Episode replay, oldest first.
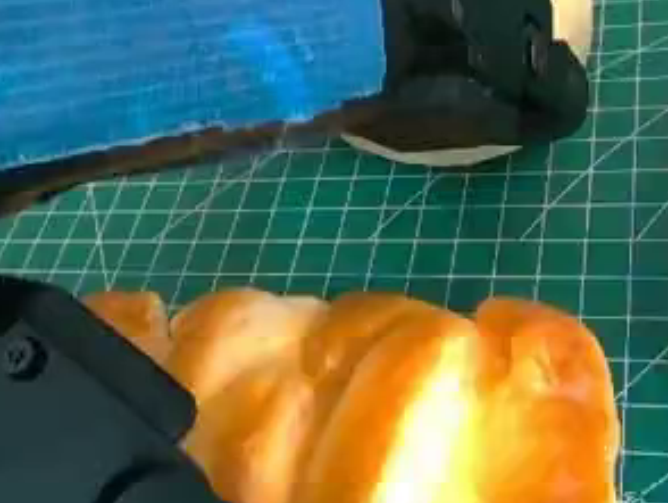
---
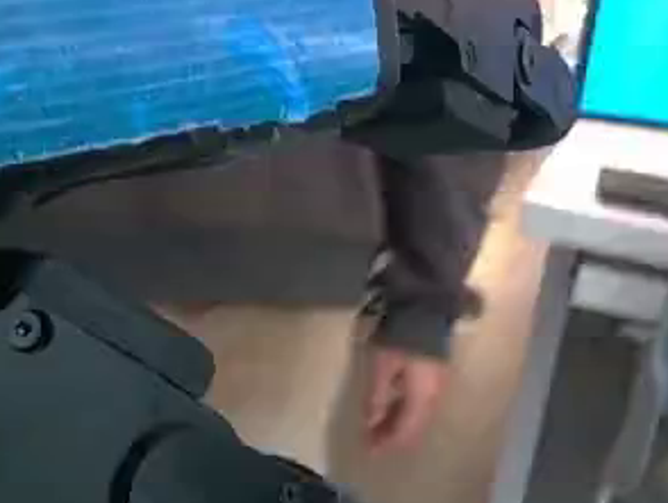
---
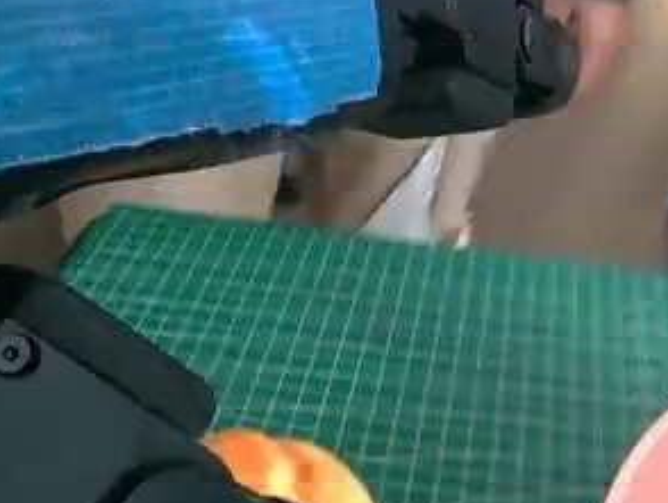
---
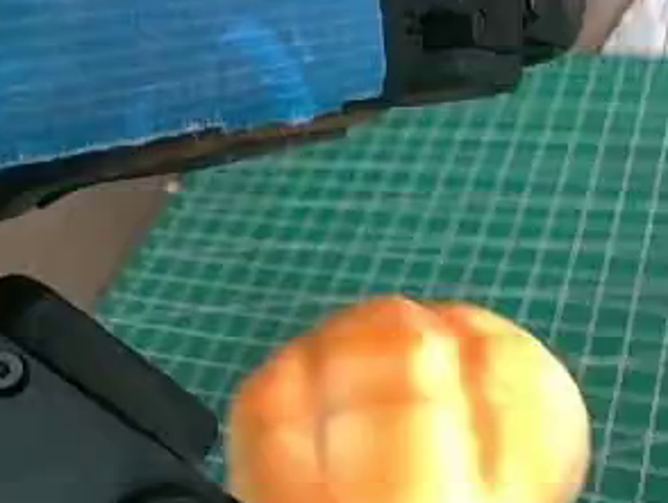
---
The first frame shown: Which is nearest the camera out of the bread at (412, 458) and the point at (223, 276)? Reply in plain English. Between the bread at (412, 458) and the point at (223, 276), the one that comes first in depth is the bread at (412, 458).
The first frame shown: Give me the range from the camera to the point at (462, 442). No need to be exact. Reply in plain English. The camera depth at the point at (462, 442) is 131 millimeters.
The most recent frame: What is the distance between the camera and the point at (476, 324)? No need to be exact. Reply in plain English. Relative to the camera, the point at (476, 324) sits at a depth of 190 millimeters.
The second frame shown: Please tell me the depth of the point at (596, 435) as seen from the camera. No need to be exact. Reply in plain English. The point at (596, 435) sits 1436 millimeters from the camera.
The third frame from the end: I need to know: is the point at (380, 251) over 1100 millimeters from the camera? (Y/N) N.
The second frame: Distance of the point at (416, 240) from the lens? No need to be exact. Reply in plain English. The camera depth at the point at (416, 240) is 670 millimeters.
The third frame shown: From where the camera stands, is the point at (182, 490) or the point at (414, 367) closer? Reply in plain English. Weighing the point at (182, 490) against the point at (414, 367) for camera distance, the nearer is the point at (182, 490).
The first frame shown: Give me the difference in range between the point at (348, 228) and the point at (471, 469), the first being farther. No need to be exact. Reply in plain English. From the viewpoint, the point at (348, 228) is farther than the point at (471, 469) by approximately 83 millimeters.
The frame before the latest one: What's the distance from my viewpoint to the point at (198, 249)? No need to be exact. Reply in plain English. The image puts the point at (198, 249) at a depth of 424 millimeters.
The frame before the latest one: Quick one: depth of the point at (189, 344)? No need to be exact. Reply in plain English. The camera sees the point at (189, 344) at a depth of 374 millimeters.
